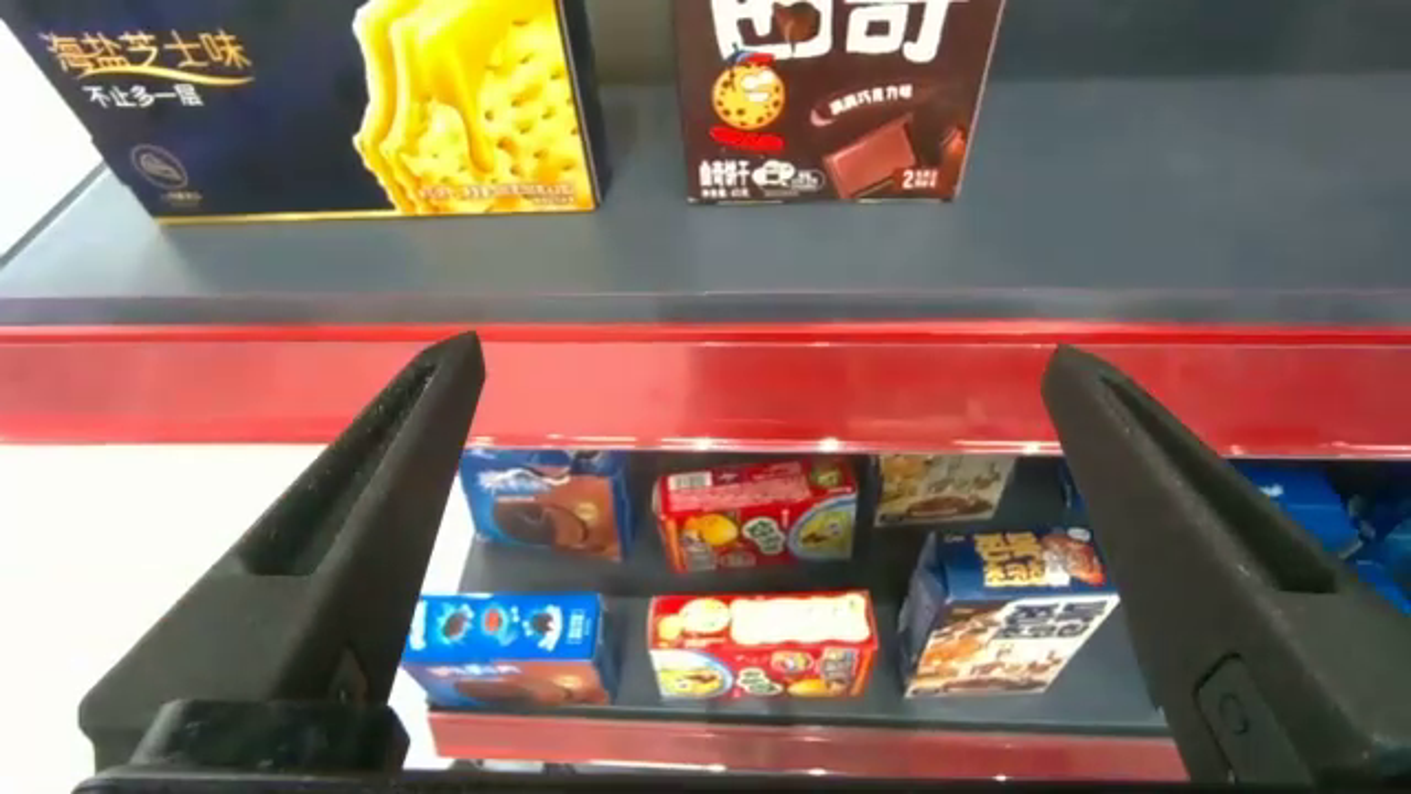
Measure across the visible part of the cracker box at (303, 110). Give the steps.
Real size ≈ 15.1 cm
Edge pixels: (73, 110), (596, 110)
Size in pixels = 596 − 73 = 523 px
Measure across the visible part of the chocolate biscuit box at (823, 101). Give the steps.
Real size ≈ 8.6 cm
Edge pixels: (680, 101), (979, 101)
Size in pixels = 979 − 680 = 299 px
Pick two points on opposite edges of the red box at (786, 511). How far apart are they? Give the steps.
Real size ≈ 13.7 cm
Edge pixels: (659, 522), (855, 506)
Size in pixels = √((855 − 659)² + (522 − 506)²) = 197 px
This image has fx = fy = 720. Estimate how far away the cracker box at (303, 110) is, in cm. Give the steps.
Distance = focal length × real size ÷ size in pixels = 720 × 15.1 ÷ 523 = 20.8 cm
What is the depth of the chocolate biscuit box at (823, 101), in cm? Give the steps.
Distance = focal length × real size ÷ size in pixels = 720 × 8.6 ÷ 299 = 20.7 cm
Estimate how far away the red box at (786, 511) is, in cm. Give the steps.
Distance = focal length × real size ÷ size in pixels = 720 × 13.7 ÷ 197 = 50.1 cm
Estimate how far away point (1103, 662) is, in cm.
48.4
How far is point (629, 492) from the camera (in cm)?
53.3
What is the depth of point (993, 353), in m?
0.20
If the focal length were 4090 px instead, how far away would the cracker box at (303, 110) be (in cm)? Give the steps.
Distance = focal length × real size ÷ size in pixels = 4090 × 15.1 ÷ 523 = 118.1 cm
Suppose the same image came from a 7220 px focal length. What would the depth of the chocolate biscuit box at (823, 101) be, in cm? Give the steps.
Distance = focal length × real size ÷ size in pixels = 7220 × 8.6 ÷ 299 = 207.7 cm
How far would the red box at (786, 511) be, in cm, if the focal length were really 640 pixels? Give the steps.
Distance = focal length × real size ÷ size in pixels = 640 × 13.7 ÷ 197 = 44.5 cm
